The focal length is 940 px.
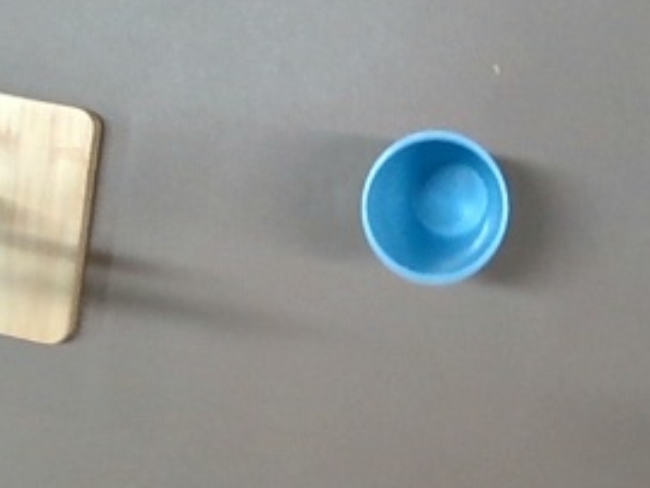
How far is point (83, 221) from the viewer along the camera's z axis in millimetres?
635

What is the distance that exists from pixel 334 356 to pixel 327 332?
17 mm

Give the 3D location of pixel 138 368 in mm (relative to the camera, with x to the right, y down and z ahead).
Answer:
(-125, 85, 647)

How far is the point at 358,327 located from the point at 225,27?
21.1 centimetres

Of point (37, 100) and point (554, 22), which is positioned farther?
point (37, 100)

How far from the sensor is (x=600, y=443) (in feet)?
1.93

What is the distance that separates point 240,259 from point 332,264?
61 mm

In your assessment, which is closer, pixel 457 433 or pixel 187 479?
pixel 457 433

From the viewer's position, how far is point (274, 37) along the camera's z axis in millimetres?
607

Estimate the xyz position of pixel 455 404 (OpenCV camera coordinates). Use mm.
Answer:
(86, 105, 605)

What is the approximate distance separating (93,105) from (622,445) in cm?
41.1

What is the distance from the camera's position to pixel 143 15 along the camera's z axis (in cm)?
62.3

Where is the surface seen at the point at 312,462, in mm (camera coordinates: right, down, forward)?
(-7, 147, 628)

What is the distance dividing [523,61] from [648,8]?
82mm

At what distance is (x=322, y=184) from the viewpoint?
23.99 inches

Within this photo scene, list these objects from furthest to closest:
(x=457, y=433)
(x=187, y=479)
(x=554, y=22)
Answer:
(x=187, y=479) → (x=457, y=433) → (x=554, y=22)

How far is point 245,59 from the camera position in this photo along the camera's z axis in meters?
0.61

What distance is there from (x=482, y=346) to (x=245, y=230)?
17.2 centimetres

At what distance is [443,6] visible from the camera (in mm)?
583

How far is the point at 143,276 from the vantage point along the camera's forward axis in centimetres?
64.0

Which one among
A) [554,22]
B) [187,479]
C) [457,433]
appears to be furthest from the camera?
[187,479]

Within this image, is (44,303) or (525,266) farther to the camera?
(44,303)

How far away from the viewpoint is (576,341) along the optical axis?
58.5 cm
